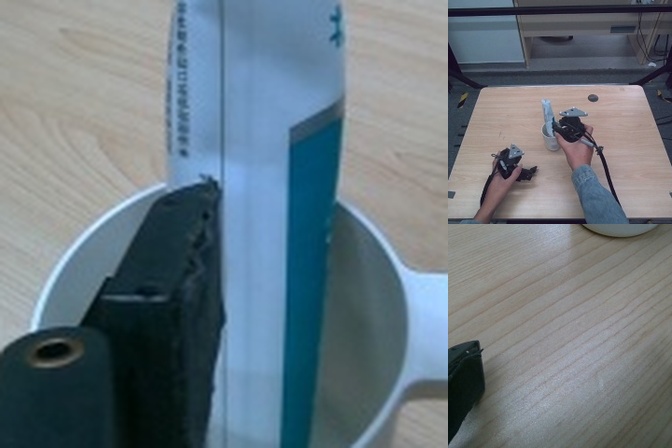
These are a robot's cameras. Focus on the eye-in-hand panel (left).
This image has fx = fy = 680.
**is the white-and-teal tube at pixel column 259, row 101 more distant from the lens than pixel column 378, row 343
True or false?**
False.

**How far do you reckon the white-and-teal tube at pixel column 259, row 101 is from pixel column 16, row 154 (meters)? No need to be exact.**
0.21 m.

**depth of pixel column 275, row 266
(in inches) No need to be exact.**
5 in.

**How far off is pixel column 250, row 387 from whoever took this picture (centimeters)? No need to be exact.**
14 cm.

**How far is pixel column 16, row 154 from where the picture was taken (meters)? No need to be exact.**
0.31 m.

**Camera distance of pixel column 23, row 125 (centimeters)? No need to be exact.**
32 cm.

